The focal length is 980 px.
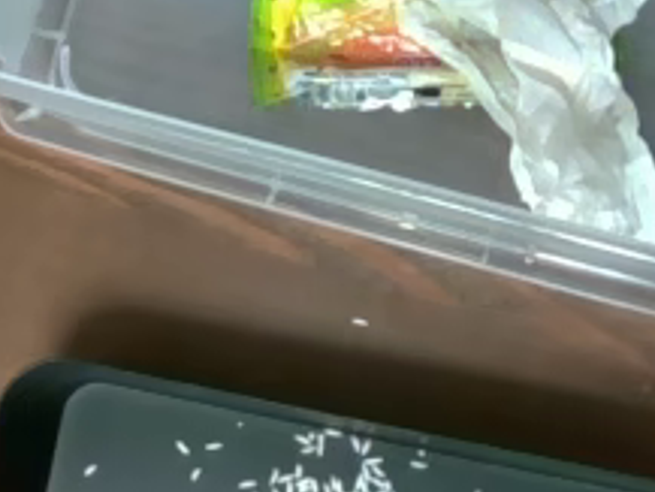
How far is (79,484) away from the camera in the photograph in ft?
1.239

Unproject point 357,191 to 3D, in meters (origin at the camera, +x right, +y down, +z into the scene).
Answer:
(0.010, -0.020, 0.370)

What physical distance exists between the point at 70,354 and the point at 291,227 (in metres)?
0.103

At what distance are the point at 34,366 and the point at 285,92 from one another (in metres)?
0.139

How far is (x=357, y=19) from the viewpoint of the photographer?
0.357m

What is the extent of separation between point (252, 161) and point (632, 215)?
0.135m

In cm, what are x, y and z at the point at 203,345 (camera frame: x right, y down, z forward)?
(-4.9, 3.9, 38.3)

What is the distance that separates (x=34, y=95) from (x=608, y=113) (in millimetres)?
187

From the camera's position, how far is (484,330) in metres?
0.372

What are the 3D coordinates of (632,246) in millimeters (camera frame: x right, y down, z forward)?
(99, 0, 328)

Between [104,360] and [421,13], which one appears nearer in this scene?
[421,13]

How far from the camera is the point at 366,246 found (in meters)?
0.381

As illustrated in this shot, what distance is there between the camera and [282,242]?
384 millimetres

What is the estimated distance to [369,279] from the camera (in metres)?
0.379

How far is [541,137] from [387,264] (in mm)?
79

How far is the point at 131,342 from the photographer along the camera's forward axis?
38.6 cm

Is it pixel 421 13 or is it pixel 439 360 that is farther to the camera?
pixel 439 360

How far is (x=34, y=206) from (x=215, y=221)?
0.077m

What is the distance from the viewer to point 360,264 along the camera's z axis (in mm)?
380

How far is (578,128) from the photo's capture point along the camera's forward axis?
1.086ft
